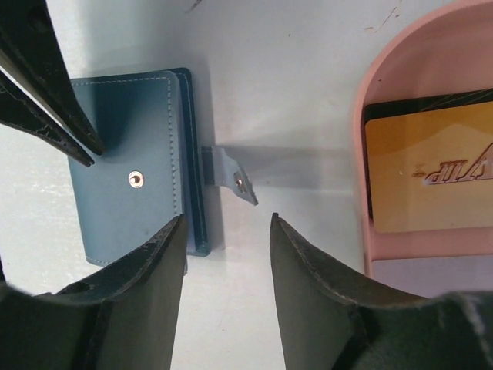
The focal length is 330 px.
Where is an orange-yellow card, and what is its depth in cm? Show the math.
Location: (460, 159)
Opposite edges: (459, 106), (467, 226)
Size in pixels = √((467 − 459)² + (226 − 106)²) = 120 px
Actual size ≈ 5.3 cm
Depth = focal length × actual size / size in pixels = 330 × 5.3 / 120 = 14.6 cm
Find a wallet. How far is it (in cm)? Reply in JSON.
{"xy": [140, 185], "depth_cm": 17.2}
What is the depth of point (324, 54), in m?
0.15
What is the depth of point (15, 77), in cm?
11.7
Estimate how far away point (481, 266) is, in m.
0.15
